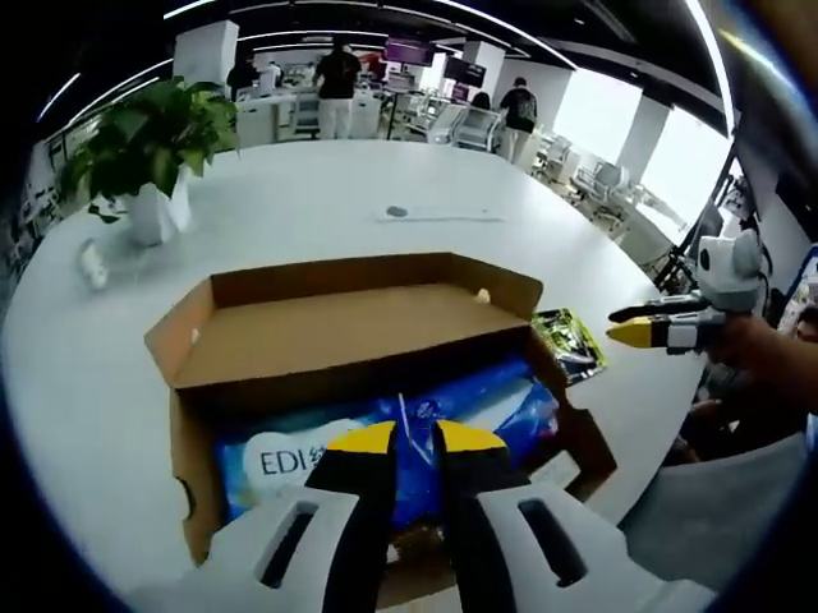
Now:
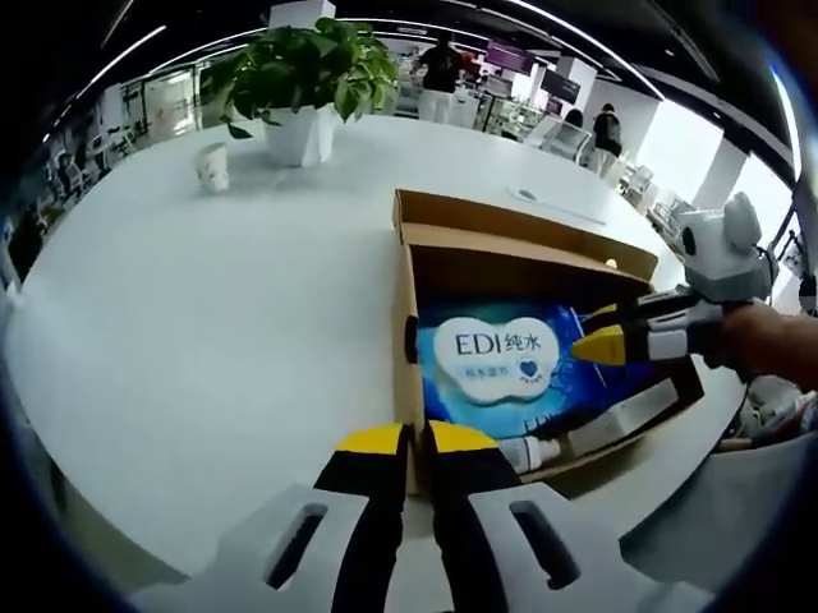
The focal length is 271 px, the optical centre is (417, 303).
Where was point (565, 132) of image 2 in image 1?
[473, 117]
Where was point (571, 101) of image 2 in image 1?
[478, 85]
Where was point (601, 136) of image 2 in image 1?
[512, 114]
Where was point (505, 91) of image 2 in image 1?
[407, 86]
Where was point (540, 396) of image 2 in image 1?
hidden
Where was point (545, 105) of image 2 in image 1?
[450, 93]
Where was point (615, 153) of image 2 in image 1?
[527, 130]
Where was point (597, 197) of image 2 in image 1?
[498, 189]
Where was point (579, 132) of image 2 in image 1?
[487, 114]
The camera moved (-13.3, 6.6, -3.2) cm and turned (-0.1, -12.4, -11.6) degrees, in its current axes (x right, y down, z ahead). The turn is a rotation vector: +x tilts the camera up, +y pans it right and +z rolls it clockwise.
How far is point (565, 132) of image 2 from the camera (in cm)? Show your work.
In image 1: (473, 117)
Lens distortion: too large to triangulate
Depth ≈ 229.8 cm
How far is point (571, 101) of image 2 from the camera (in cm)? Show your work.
In image 1: (478, 85)
Lens distortion: too large to triangulate
Depth ≈ 252.2 cm
